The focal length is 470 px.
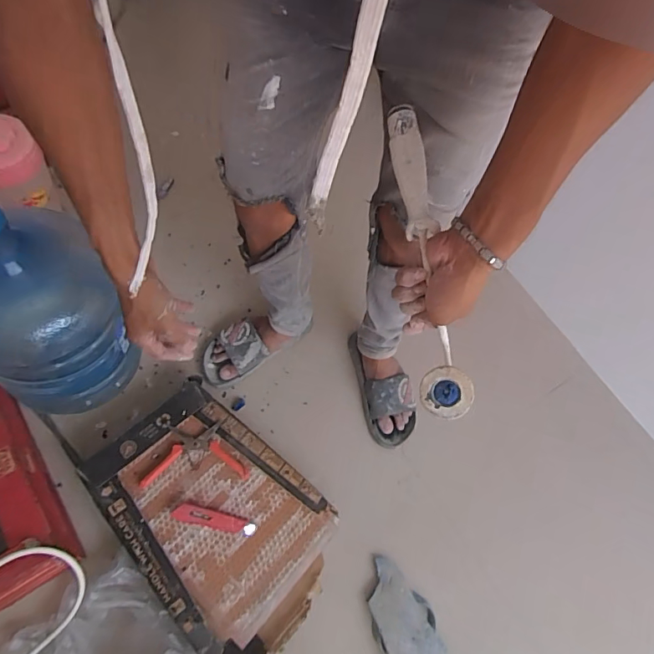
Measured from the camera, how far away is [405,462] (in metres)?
1.040

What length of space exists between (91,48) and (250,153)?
0.774 feet

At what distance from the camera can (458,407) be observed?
0.317 meters

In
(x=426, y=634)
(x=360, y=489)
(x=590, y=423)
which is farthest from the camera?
(x=590, y=423)

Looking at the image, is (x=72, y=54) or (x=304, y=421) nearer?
(x=72, y=54)

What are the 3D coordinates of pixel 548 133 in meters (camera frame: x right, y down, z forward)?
(0.171, -0.150, 0.363)

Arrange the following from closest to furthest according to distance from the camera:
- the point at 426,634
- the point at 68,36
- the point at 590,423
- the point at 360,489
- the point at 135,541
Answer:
the point at 68,36
the point at 135,541
the point at 426,634
the point at 360,489
the point at 590,423

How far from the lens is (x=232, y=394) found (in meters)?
1.024

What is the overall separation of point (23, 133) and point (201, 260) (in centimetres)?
42.4

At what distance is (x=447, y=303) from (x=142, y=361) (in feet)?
2.467

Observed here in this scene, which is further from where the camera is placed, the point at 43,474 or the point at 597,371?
the point at 597,371

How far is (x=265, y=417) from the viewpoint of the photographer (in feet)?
3.332

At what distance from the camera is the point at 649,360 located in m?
0.976

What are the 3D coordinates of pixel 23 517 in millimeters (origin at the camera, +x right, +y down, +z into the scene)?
(-487, 306, 754)

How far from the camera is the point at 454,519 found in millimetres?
1036

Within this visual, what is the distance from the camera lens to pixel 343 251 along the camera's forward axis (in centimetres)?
111.1

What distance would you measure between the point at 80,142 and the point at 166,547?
0.669 metres

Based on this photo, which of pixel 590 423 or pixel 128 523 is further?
pixel 590 423

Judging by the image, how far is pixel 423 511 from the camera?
1004 mm

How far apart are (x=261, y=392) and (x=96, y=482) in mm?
360

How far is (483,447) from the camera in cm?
111.6

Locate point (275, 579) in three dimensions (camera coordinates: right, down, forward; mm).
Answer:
(-91, 446, 827)

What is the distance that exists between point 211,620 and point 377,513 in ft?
1.269
